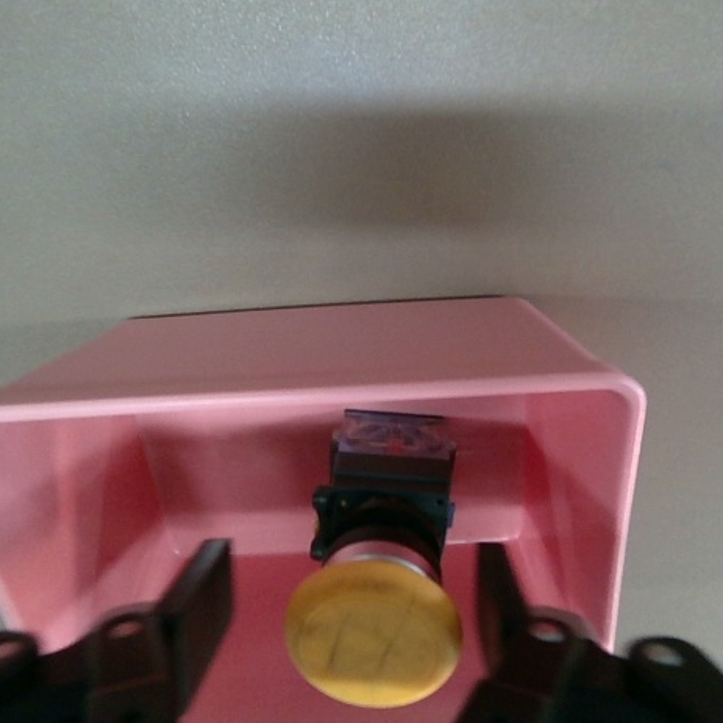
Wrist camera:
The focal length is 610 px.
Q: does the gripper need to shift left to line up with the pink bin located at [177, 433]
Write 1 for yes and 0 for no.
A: 1
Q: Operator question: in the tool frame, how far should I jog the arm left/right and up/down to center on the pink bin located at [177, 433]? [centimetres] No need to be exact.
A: left by 6 centimetres, then up by 3 centimetres
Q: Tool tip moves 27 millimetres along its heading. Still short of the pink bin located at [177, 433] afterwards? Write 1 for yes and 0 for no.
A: 1
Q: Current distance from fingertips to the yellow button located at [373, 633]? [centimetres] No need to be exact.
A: 4 centimetres
